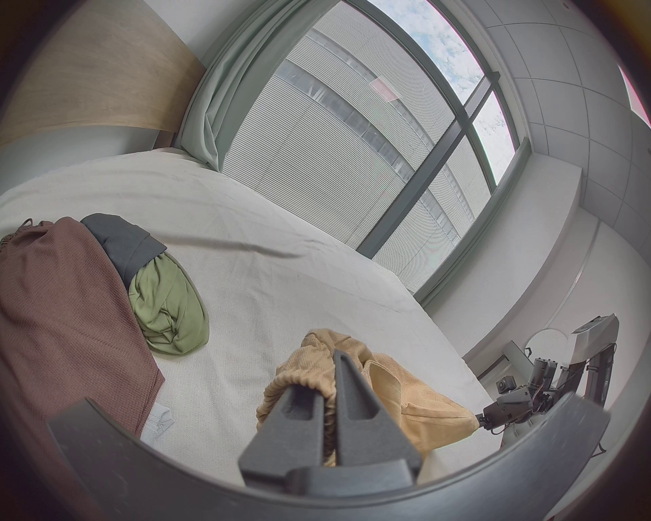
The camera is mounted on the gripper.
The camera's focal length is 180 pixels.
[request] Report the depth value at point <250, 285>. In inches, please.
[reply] 13.6 inches
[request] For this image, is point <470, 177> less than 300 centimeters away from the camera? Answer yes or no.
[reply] yes
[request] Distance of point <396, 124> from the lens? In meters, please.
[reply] 1.066 meters
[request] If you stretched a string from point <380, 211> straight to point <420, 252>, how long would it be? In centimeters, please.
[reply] 66.2 centimeters
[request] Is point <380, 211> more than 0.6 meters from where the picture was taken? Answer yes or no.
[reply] yes
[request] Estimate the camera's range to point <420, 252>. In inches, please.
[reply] 66.4 inches
